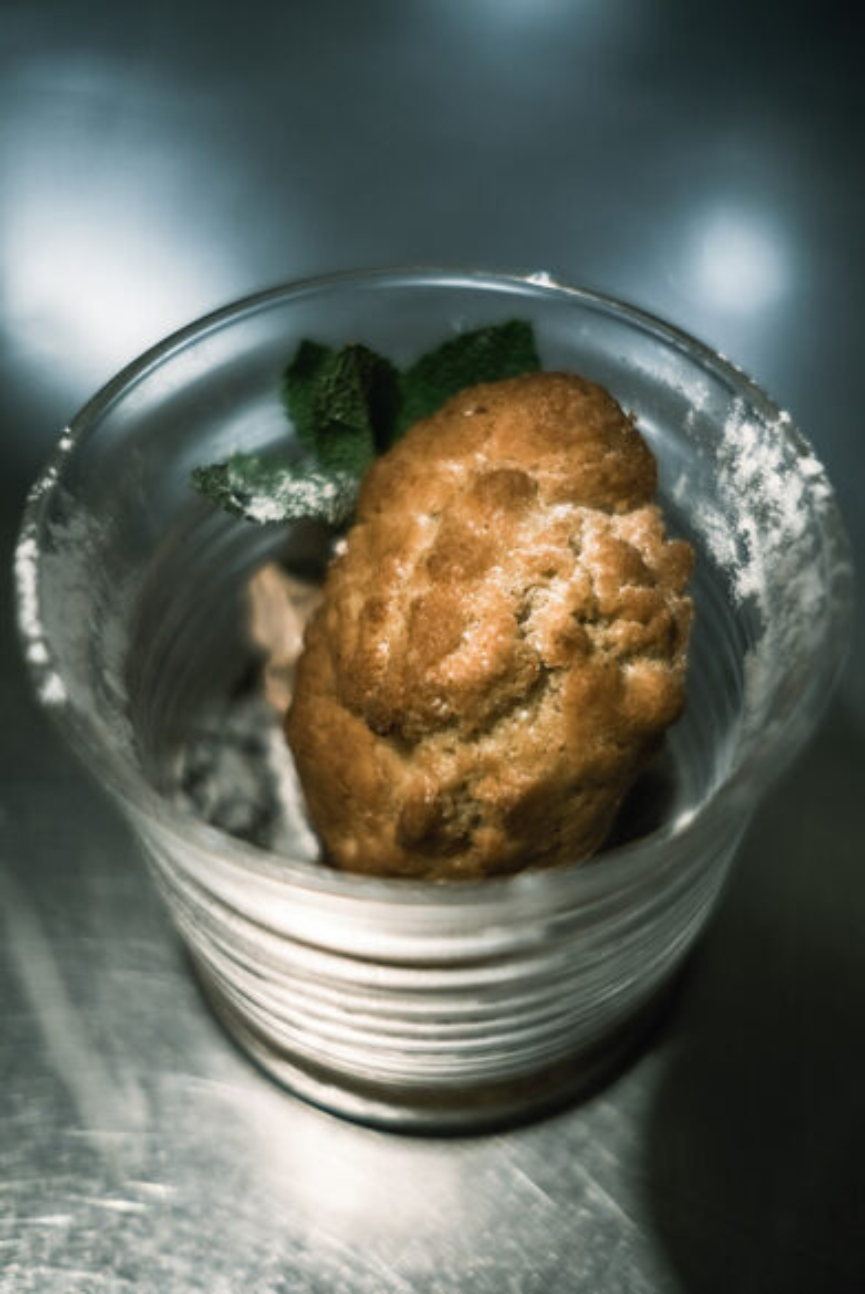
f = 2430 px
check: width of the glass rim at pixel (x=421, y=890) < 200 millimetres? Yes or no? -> Yes
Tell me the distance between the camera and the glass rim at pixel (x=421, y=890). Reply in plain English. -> The depth at the glass rim at pixel (x=421, y=890) is 224 millimetres.
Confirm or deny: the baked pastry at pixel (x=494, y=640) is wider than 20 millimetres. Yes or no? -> Yes
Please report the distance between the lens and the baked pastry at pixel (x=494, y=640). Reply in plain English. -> The baked pastry at pixel (x=494, y=640) has a depth from the camera of 242 millimetres.
